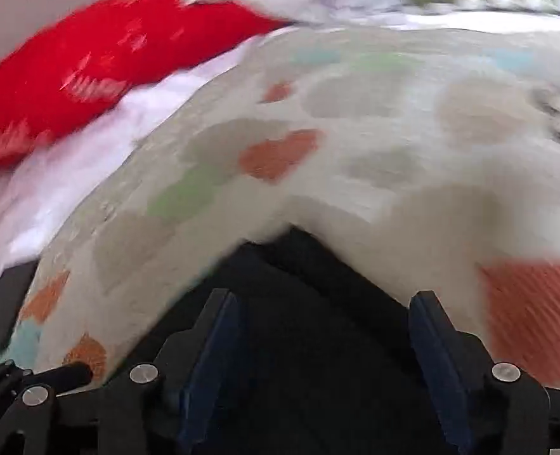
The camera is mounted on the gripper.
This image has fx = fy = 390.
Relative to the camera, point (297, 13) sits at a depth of 62.1 cm.
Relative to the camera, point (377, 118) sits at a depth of 38.1 cm.
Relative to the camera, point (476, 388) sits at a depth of 7.3 cm.
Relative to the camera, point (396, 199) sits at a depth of 29.5 cm.
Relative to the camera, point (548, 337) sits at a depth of 17.4 cm.
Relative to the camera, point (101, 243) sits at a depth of 42.1 cm.
